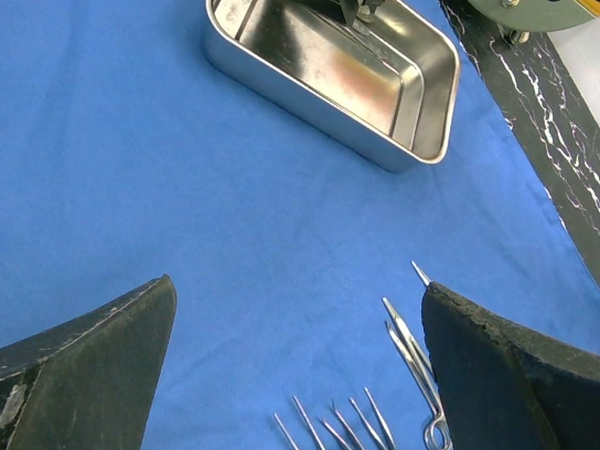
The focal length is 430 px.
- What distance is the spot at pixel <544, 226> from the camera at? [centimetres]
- Depth: 51.5 centimetres.
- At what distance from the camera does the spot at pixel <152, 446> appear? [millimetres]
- About 263 millimetres from the camera.
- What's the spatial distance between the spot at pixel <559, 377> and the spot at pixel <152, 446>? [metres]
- 0.261 metres or so.
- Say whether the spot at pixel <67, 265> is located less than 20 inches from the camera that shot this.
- Yes
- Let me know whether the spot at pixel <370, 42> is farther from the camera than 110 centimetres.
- No
